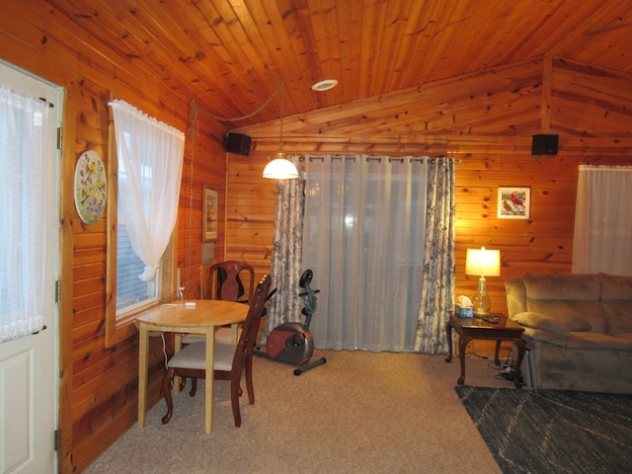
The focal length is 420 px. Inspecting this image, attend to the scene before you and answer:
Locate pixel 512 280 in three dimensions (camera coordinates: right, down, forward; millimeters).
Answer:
(2053, 460, 4434)

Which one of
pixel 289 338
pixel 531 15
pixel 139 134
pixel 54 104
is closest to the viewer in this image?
pixel 54 104

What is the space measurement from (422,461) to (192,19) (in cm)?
301

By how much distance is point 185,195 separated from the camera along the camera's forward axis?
12.4ft

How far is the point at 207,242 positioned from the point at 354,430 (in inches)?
94.0

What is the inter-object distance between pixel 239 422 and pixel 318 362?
4.57 ft

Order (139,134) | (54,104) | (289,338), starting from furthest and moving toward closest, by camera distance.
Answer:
(289,338), (139,134), (54,104)

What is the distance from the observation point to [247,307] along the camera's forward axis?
335 centimetres

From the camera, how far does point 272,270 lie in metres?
4.89

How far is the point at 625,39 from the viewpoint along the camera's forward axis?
396 centimetres

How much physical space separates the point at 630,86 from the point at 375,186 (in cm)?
301

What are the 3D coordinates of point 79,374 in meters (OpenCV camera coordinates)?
(-1.34, 0.78, 2.39)

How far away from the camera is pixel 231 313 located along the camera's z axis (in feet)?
10.3

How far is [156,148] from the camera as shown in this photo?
3039 millimetres

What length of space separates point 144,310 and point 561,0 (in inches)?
157

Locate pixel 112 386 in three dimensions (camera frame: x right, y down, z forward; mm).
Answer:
(-1318, 967, 2736)

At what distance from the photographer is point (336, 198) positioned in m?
4.89

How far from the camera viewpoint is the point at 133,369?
302 centimetres

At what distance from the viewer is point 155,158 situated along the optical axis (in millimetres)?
3029

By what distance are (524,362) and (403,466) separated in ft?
6.64

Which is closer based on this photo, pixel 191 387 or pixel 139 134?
pixel 139 134

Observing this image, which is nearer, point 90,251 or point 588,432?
point 90,251
